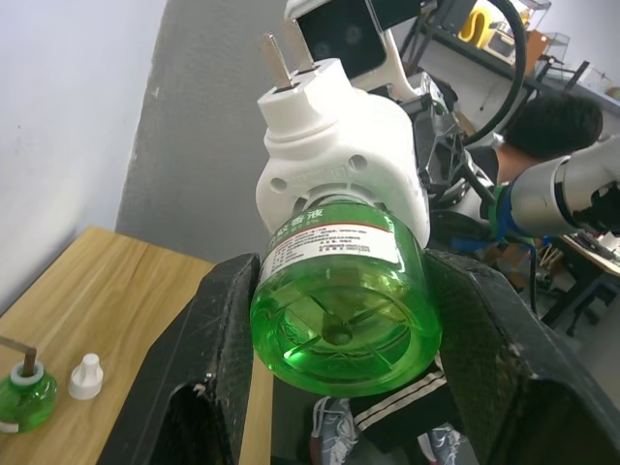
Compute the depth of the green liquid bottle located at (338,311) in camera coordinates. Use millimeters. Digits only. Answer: 85
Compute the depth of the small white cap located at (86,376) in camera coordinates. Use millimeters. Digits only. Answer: 340
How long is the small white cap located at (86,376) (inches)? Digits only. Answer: 1.8
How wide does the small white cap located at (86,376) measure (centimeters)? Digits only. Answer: 2.6
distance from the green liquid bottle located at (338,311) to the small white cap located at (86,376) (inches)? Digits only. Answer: 13.6
